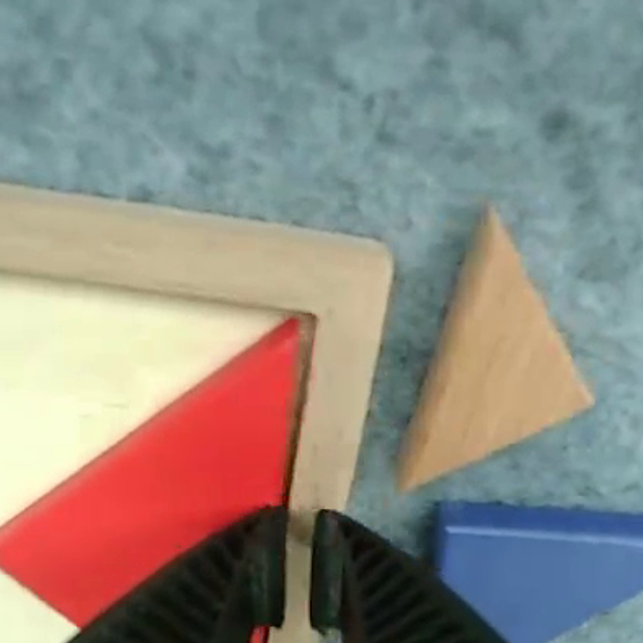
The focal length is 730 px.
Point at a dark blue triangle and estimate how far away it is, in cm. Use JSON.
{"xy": [555, 562], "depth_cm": 12.5}
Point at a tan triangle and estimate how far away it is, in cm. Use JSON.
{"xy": [488, 363], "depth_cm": 10.7}
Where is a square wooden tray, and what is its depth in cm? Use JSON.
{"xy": [85, 227], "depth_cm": 9.6}
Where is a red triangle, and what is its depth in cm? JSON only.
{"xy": [172, 475], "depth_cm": 11.7}
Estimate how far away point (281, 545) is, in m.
0.117
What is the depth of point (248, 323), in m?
0.110
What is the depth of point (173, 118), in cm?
9.9
